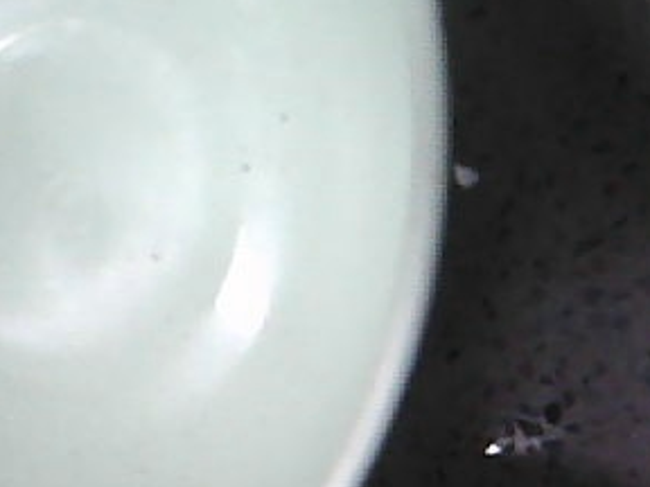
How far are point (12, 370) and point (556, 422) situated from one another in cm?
7.5

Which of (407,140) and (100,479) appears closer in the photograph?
(407,140)

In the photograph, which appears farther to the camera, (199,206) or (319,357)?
(199,206)

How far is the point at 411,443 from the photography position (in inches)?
5.90

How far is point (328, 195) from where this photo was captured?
0.13 m

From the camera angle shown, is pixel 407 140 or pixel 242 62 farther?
pixel 242 62

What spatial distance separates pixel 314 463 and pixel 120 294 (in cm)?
4.9

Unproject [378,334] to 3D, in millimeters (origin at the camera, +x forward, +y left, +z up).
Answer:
(105, -5, -9)

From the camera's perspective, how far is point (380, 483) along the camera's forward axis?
0.15 meters

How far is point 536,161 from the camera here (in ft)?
0.48

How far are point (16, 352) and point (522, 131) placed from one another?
0.08 meters

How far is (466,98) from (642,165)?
0.03 meters

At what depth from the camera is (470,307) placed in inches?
5.86

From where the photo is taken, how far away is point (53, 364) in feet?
0.51

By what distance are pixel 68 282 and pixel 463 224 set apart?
0.180ft

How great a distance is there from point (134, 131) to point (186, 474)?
0.05m

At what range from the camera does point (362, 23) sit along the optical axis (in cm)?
12.1

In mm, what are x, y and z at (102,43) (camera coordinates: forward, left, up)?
(153, 30, 27)

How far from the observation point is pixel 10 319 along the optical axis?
0.16 m

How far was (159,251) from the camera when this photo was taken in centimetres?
15.1

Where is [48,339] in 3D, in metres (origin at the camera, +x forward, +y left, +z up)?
(0.155, 0.038, -0.013)
